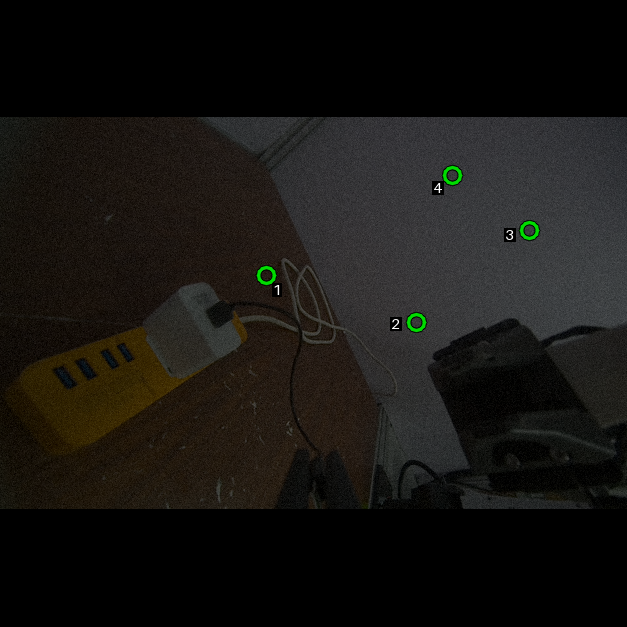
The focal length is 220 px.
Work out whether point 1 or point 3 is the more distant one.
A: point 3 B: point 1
A: point 3
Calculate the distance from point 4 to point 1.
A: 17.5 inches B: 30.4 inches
A: 17.5 inches
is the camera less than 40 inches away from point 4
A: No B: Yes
B: Yes
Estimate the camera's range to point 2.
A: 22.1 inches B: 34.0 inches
A: 22.1 inches
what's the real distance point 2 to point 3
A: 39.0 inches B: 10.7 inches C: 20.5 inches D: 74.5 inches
B: 10.7 inches
